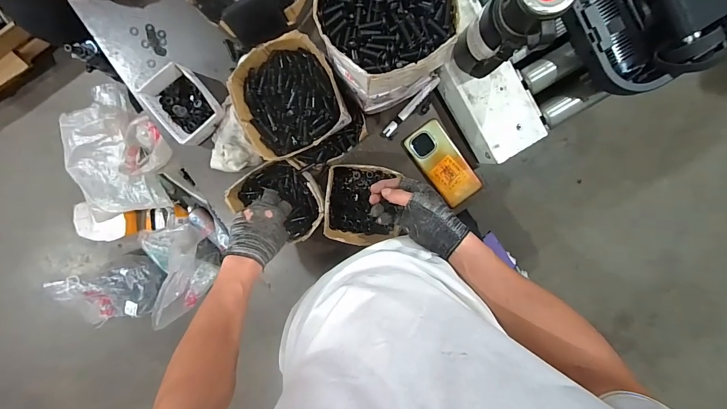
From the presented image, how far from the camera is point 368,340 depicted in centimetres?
35.4

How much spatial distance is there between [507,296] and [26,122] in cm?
171.7

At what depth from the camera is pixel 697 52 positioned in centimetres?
52.1

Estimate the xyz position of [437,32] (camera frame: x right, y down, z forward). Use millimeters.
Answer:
(88, -204, 412)

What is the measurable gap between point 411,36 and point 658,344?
1.716 meters

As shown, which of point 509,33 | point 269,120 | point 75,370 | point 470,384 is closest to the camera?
point 470,384

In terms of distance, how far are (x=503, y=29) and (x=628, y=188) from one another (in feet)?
4.053

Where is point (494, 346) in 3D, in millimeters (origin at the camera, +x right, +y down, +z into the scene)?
(124, 134, 327)

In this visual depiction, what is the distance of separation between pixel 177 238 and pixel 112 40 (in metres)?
0.750

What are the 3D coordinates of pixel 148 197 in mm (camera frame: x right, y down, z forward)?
(-747, -23, 1204)

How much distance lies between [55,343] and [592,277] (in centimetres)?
228.0

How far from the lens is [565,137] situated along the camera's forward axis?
52.56 inches

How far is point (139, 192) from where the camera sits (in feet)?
3.922

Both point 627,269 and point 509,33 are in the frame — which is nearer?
point 509,33

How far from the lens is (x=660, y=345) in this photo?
1.415 m

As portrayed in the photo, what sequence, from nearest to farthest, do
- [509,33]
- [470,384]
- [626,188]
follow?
[470,384]
[509,33]
[626,188]

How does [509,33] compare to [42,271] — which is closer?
[509,33]

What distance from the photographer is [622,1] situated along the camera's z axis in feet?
1.860

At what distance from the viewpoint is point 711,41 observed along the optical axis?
50.7cm

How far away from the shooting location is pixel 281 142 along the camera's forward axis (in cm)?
54.8

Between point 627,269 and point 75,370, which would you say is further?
point 75,370

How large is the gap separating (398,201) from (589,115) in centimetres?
115.2

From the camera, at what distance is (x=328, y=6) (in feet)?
1.327
